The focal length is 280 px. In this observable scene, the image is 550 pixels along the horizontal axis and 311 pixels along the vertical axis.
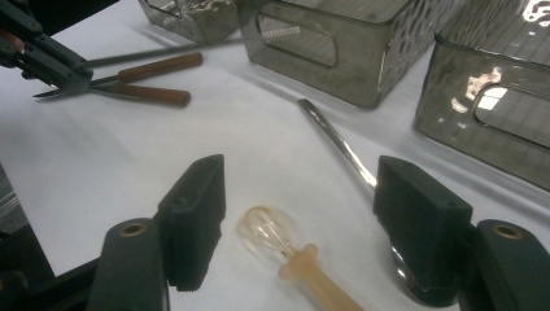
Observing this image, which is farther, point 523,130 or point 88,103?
point 88,103

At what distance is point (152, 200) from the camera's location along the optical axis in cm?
21.6

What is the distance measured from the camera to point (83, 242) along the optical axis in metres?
0.203

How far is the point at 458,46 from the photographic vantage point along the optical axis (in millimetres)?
150

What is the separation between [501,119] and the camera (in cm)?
16.3

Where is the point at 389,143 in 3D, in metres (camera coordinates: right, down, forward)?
(0.087, -0.009, 0.212)

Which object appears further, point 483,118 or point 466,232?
point 483,118

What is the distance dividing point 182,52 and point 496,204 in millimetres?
337

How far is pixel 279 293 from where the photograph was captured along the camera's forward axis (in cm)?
16.2

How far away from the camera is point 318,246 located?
0.574ft

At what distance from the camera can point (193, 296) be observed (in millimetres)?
169

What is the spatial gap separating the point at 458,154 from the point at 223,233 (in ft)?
0.564

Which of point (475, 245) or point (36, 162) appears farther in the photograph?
point (36, 162)

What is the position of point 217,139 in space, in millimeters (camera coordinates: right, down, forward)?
(-49, -14, 244)

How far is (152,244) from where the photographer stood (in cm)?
6.1

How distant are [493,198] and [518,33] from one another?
0.189 m

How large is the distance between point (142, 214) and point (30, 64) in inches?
5.44
